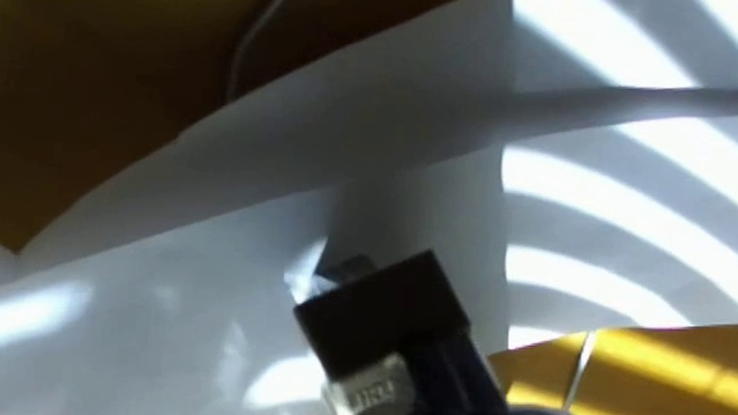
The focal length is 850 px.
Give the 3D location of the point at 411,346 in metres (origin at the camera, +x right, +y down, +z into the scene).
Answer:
(0.008, 0.026, 0.160)

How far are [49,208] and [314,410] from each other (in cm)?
8.4

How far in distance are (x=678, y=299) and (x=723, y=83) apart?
6.4cm

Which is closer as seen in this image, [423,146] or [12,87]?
[12,87]

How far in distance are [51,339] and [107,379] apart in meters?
0.018

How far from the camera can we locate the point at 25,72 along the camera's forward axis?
181mm

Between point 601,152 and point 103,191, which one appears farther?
point 601,152

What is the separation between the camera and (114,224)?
168 mm

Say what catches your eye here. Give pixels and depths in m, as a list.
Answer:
- stapler (387, 316): 0.172 m

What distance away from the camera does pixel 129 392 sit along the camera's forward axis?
184 mm

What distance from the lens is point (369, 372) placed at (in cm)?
16.6

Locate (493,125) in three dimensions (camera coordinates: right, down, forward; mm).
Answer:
(30, -20, 213)

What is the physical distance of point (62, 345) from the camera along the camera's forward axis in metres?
0.168

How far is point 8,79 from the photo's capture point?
18.0cm

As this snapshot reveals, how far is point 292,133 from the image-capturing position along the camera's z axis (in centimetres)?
19.2

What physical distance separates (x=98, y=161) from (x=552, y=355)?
6.07 inches

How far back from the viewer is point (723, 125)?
23.1cm

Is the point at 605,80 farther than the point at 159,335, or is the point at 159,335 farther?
the point at 605,80
